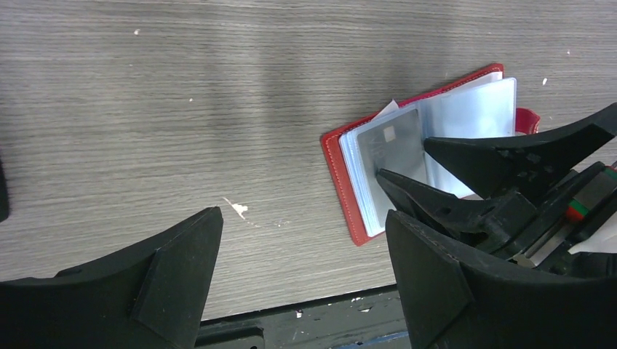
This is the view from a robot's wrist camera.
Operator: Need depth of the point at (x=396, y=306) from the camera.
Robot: roughly 0.317 meters
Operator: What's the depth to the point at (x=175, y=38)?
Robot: roughly 0.181 meters
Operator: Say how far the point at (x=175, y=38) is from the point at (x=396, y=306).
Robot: roughly 0.302 meters
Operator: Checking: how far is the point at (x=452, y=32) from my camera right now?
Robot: roughly 0.228 meters
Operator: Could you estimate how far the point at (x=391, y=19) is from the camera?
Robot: roughly 0.212 meters
